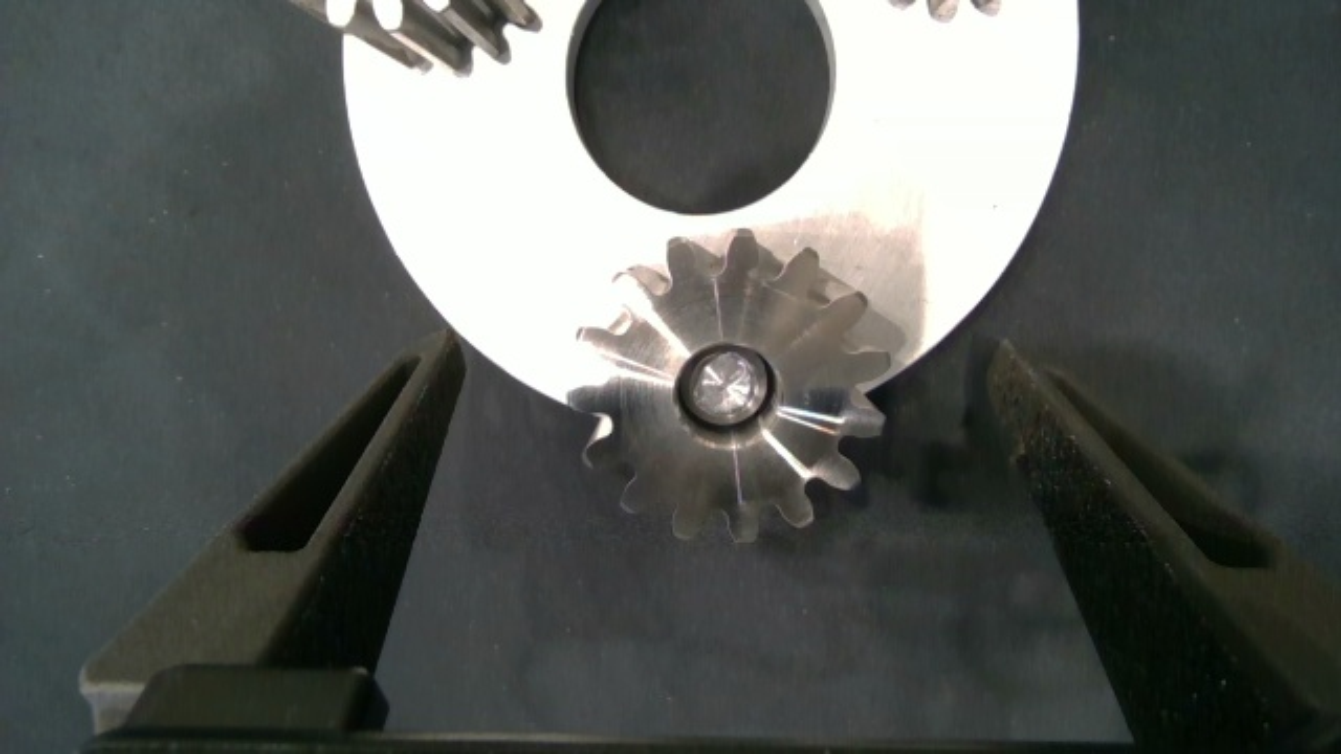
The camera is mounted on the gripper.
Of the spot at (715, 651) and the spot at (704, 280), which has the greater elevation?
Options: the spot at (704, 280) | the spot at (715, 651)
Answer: the spot at (704, 280)
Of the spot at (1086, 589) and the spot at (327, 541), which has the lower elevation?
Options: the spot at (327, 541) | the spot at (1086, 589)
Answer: the spot at (1086, 589)
